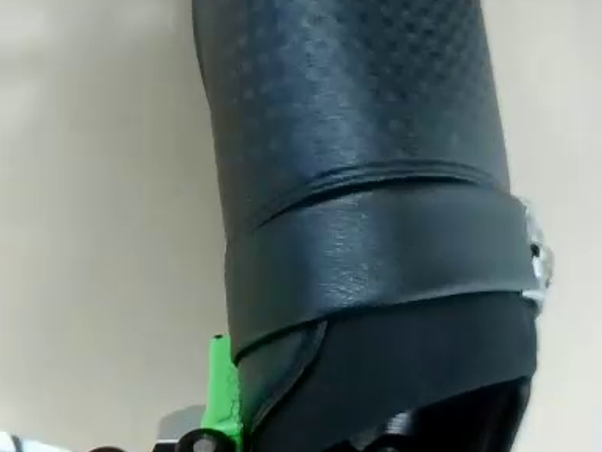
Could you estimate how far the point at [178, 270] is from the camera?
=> ~21.7cm.
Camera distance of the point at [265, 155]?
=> ~11.4cm.
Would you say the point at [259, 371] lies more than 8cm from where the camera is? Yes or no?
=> Yes.
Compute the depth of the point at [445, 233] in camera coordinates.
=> ~10.2cm.
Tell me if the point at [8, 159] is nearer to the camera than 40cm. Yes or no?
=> Yes.
